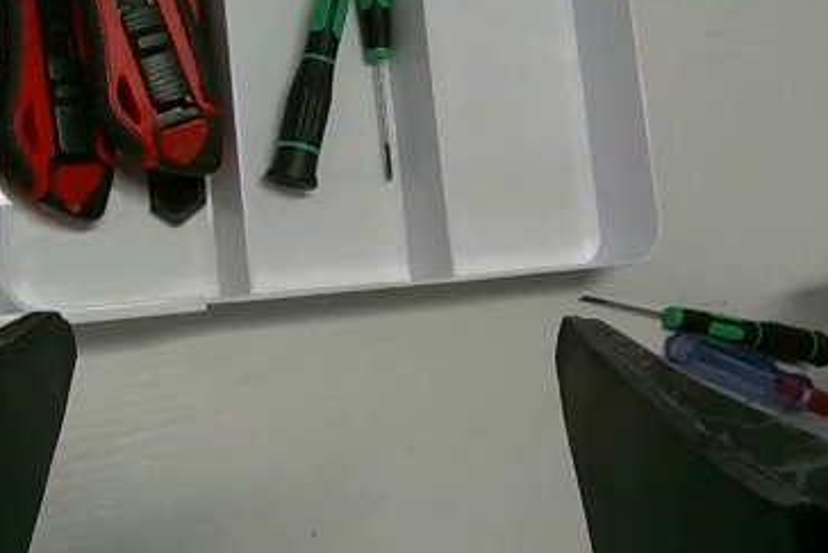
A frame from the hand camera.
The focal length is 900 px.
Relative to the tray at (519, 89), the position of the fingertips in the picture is lower.
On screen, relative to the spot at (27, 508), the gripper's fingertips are higher.
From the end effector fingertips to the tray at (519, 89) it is 273 millimetres.
